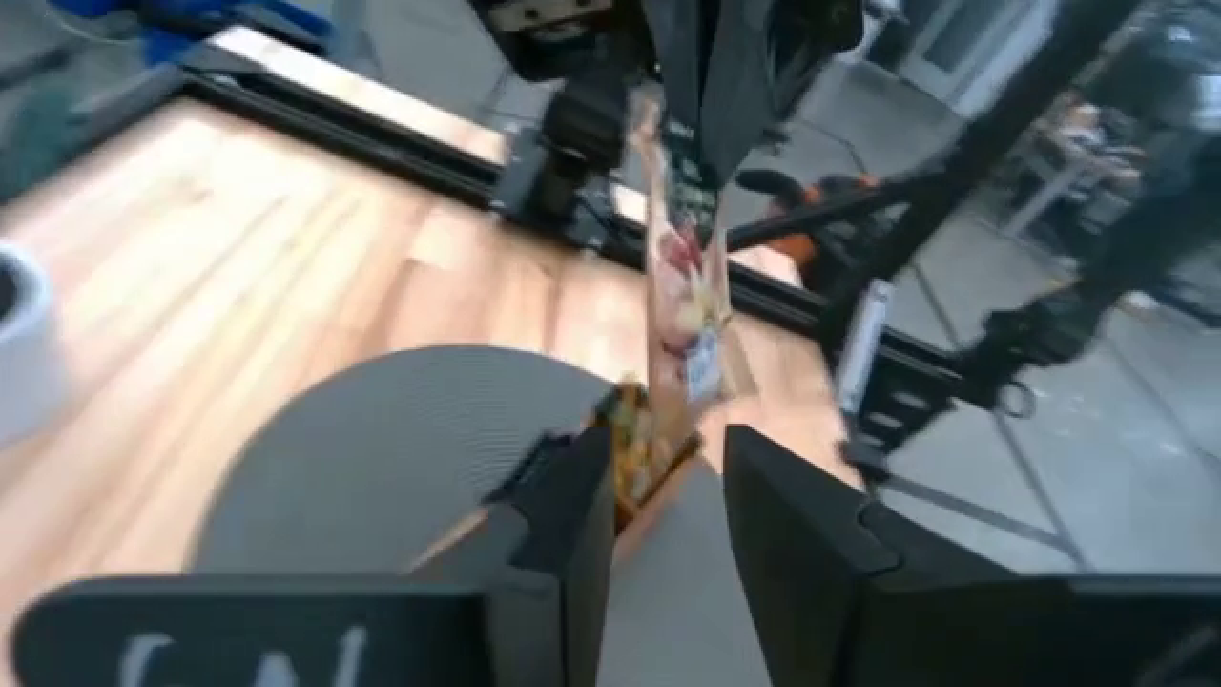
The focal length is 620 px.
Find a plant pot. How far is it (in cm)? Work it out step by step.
Position in the image: (31, 353)
Opposite edges: (34, 262), (34, 430)
Apparent size = 430 - 262 = 168 px
Real size: about 9.1 cm
Depth = focal length * real size / apparent size = 620 * 9.1 / 168 = 33.6 cm
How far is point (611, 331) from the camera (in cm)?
61.0
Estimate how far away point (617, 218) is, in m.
0.707
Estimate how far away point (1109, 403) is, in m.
3.319
